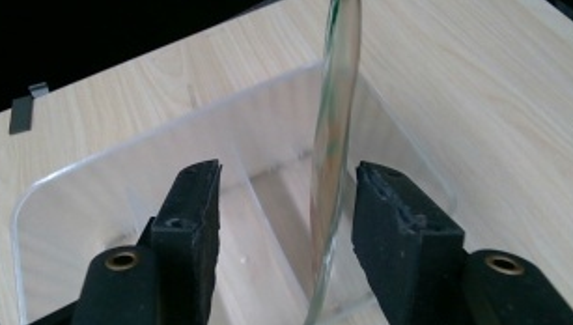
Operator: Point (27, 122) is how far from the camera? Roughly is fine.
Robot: 38cm
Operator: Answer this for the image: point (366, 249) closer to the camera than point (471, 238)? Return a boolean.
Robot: True
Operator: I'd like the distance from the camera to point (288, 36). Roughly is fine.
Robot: 41cm
